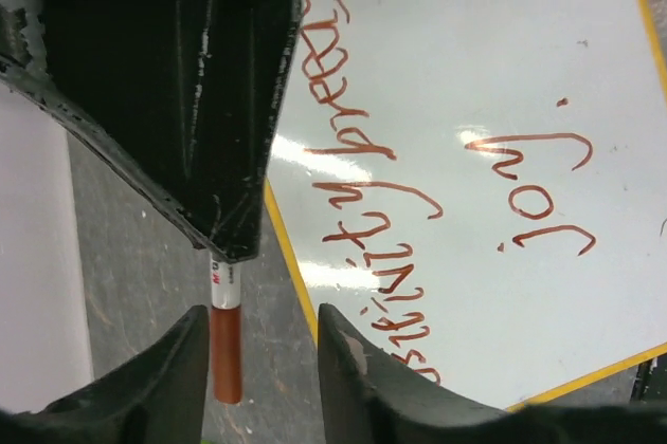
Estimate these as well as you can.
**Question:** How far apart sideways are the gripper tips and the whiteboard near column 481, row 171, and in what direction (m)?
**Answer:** Right by 0.137 m.

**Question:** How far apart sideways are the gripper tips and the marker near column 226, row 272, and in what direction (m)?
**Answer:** Left by 0.012 m.

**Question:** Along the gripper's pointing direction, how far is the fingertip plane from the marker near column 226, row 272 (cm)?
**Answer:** 1.3 cm.

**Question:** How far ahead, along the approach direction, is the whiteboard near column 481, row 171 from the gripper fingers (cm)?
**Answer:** 14.2 cm.

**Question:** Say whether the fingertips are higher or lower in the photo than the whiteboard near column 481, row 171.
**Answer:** Lower.

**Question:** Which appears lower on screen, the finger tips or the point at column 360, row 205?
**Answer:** The finger tips.

